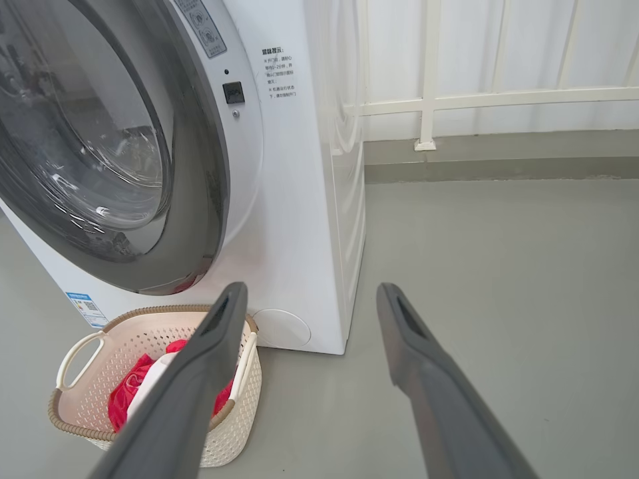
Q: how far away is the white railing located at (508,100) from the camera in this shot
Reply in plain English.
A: The range from the camera to the white railing located at (508,100) is 119.6 cm.
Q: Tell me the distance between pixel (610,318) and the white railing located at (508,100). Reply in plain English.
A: The vector from pixel (610,318) to the white railing located at (508,100) has a length of 84.8 cm.
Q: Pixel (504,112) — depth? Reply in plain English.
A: Pixel (504,112) lies at roughly 131.3 cm from the camera.
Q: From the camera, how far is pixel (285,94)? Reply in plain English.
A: The camera is separated from pixel (285,94) by 36.1 cm.
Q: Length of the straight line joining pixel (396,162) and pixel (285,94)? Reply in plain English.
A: The real-world distance between pixel (396,162) and pixel (285,94) is approximately 93.1 cm.
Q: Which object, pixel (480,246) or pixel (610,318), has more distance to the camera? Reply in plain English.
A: Measured from the camera, the farther of pixel (480,246) and pixel (610,318) is pixel (480,246).
